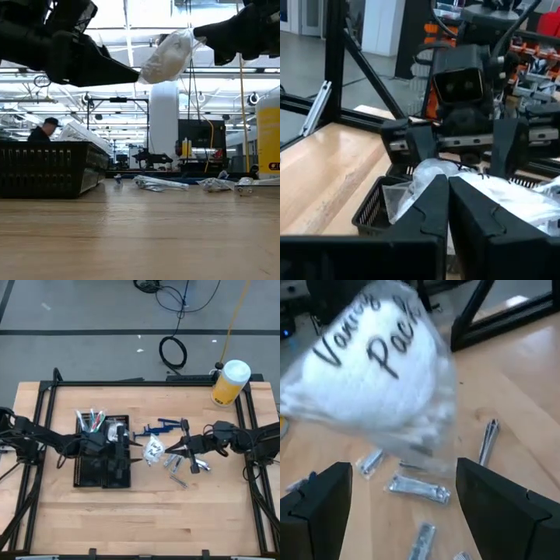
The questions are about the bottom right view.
Operator: What is the true 3D distance from the surface at (544, 511) to the surface at (512, 391), in centimetres?
Robot: About 33.8 cm.
Operator: The surface at (555, 491) is how far from the surface at (509, 343), in centimetres?
Robot: About 32.3 cm.
Operator: Along the viewing direction, how far away is the surface at (544, 511), in centimetres?
Robot: About 6.8 cm.
Operator: Estimate the camera's range to the surface at (315, 467). Report lengths in centimetres.
Robot: About 37.6 cm.
Operator: How far does the camera sit from the surface at (509, 343), in centimetres?
Robot: About 49.8 cm.
Operator: Give the depth of the surface at (555, 491) relative to the camera. Report lengths in centimetres.
Robot: About 25.2 cm.
Operator: Work out whether the surface at (397, 497) or the surface at (512, 391) is the more distant one.
Robot: The surface at (512, 391).
Operator: I'd like the distance from the camera to the surface at (399, 483). Report lengths in centimetres.
Robot: About 30.0 cm.
